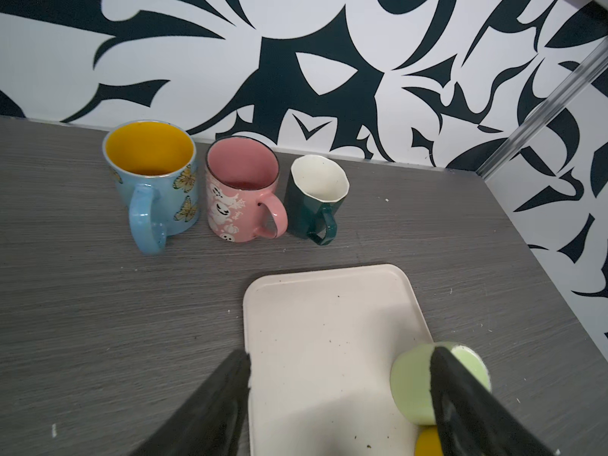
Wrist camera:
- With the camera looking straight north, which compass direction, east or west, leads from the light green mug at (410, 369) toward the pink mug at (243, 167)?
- West
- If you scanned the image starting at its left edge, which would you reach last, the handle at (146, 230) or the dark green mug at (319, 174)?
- The dark green mug
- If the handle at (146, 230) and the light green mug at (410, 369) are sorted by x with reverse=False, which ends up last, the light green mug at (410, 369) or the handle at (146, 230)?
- The light green mug
